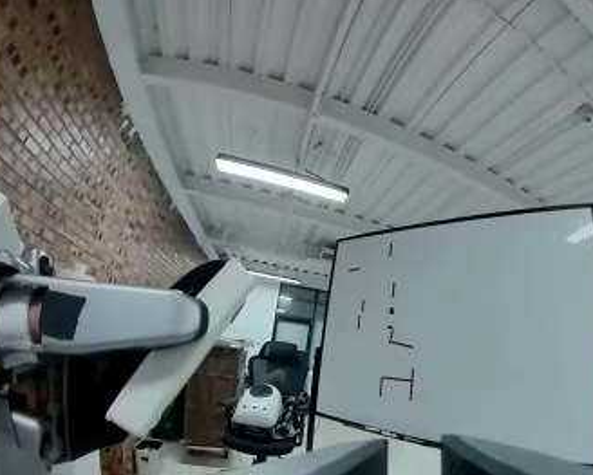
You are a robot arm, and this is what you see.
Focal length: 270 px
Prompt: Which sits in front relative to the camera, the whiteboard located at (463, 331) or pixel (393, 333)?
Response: the whiteboard located at (463, 331)

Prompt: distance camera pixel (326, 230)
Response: 4.33 metres

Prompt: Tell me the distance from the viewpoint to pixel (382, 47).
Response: 1.66 metres

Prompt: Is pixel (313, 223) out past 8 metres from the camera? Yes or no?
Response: no

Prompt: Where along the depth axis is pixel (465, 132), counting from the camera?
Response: 2.00 metres

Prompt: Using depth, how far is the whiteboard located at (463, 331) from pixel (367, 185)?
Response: 2.57 metres

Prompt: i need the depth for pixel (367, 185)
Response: 3.16 metres

